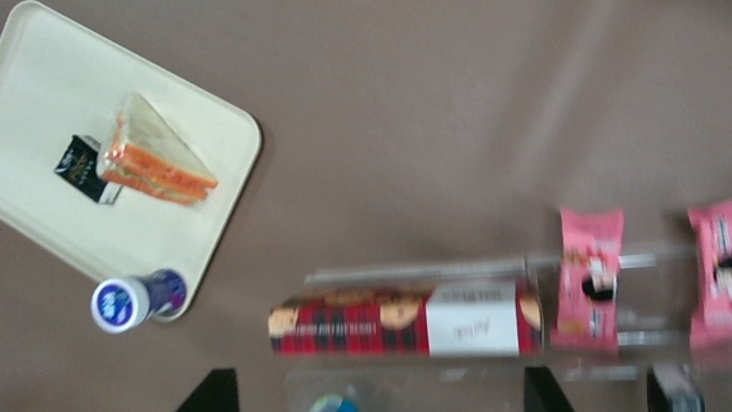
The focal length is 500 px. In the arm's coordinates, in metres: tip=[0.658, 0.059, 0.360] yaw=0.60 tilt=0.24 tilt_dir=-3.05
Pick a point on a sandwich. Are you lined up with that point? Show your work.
Sandwich: at (144, 157)
Going straight down, the gripper lands at: (486, 249)
Error right in the image ~ -0.332 m
Error up in the image ~ 0.100 m
Image right, in the arm's axes = (cos(yaw), sin(yaw)) = (cos(0.60), sin(0.60)) = (0.825, 0.565)
Image up, in the arm's axes = (-sin(yaw), cos(yaw)) = (-0.565, 0.825)
Move = error right * image right + error up * image up = -0.332 * (0.825, 0.565) + 0.100 * (-0.565, 0.825) = (-0.330, -0.105) m
Target = tip + move = (0.658, 0.059) + (-0.330, -0.105) = (0.328, -0.046) m
Distance to move = sqrt((-0.330)**2 + (-0.105)**2) = 0.346 m
Lined up (within 0.02 m)? 0.346 >= 0.02, so no
